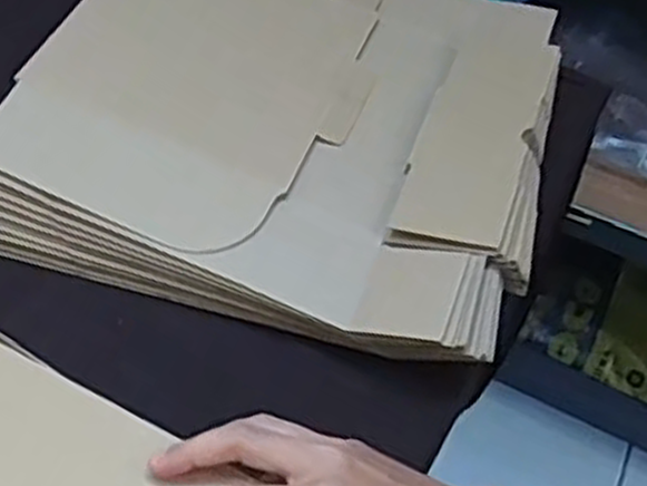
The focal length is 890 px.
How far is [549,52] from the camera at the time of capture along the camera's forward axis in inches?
27.47

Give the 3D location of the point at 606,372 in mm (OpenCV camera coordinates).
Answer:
(390, 177, 1328)

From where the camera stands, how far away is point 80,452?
415mm

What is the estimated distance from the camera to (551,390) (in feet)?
4.352

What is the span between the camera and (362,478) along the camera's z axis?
15.36 inches

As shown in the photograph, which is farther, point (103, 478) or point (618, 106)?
point (618, 106)

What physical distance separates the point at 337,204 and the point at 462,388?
0.141m

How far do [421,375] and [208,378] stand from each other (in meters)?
0.130

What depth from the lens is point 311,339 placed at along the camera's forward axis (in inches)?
22.50

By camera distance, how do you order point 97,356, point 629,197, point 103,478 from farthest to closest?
point 629,197 > point 97,356 > point 103,478

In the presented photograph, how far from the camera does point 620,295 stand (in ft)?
4.731

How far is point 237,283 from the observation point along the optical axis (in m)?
0.554

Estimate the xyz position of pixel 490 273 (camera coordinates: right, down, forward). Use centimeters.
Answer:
(10.0, 1.7, 56.6)

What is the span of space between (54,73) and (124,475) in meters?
0.292

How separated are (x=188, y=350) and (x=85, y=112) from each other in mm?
175

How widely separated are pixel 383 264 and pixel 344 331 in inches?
2.04

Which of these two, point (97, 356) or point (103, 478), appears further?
point (97, 356)

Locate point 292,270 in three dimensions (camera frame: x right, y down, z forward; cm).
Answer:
(-2.1, 1.6, 55.3)

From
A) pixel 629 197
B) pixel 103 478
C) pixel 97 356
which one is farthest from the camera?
pixel 629 197

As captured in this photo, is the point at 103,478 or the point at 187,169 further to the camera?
the point at 187,169

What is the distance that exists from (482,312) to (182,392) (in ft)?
0.615

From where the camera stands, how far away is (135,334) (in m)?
0.551

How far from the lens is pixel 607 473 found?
4.623 feet
